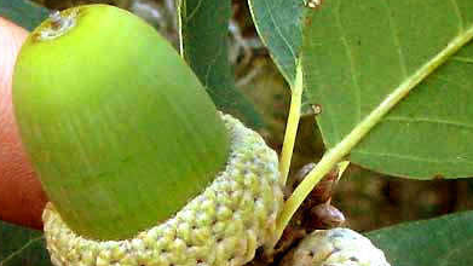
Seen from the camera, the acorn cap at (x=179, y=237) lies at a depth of 11 centimetres.
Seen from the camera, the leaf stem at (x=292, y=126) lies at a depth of 12 centimetres.
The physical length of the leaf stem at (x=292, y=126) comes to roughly 1 centimetre.
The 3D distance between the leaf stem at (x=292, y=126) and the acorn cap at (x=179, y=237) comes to 2 centimetres.
